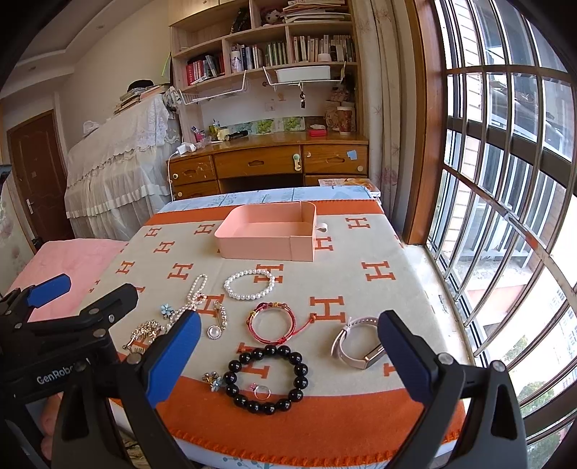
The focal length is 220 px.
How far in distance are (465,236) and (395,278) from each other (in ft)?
1.714

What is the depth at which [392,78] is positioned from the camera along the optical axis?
681 millimetres

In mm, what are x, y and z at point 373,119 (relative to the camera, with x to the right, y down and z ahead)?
(399, -608, 860)

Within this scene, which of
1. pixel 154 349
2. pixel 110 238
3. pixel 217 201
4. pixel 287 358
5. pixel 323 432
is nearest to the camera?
pixel 154 349

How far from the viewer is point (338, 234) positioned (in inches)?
16.45

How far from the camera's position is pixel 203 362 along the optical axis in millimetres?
228

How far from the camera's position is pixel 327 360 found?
0.725 feet

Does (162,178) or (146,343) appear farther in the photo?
(162,178)

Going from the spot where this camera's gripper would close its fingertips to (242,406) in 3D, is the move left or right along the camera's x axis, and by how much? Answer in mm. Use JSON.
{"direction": "left", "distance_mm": 49}

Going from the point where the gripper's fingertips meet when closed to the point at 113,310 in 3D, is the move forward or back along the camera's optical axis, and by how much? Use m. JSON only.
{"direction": "back", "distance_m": 0.030}

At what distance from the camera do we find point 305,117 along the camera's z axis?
1.368 m

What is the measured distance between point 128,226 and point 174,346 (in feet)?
5.681

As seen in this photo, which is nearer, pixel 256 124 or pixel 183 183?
pixel 183 183

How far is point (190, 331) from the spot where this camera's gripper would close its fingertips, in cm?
6.1

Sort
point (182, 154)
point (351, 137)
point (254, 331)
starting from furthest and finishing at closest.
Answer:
point (182, 154)
point (351, 137)
point (254, 331)

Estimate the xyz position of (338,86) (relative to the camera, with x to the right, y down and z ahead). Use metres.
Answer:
(0.326, -1.077, 1.153)

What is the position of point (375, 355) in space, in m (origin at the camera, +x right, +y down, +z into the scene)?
(0.089, 0.111, 0.196)

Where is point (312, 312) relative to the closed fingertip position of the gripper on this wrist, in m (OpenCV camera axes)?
(0.029, 0.047, 0.151)

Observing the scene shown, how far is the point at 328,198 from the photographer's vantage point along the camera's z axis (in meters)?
0.560

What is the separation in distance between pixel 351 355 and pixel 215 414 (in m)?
0.165

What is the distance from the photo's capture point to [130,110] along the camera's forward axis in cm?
105.6

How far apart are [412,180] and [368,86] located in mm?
490

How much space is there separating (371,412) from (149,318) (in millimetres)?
332

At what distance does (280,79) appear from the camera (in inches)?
38.64

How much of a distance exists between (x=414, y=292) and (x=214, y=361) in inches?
11.28

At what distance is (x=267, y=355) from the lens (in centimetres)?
23.3
